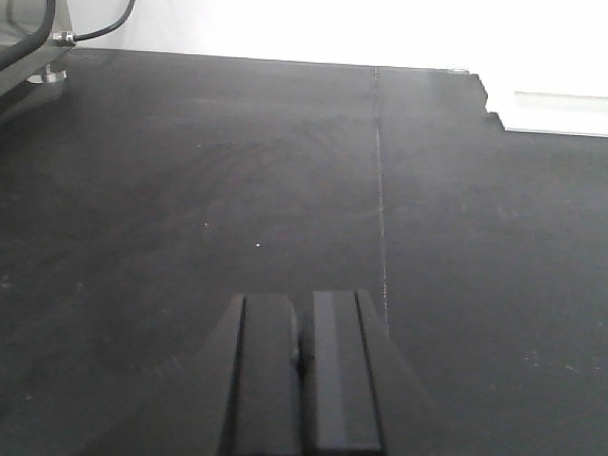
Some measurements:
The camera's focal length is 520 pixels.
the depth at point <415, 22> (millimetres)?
717mm
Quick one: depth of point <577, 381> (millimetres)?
299mm
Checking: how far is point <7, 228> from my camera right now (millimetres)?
398mm
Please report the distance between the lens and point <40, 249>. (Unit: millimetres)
378mm
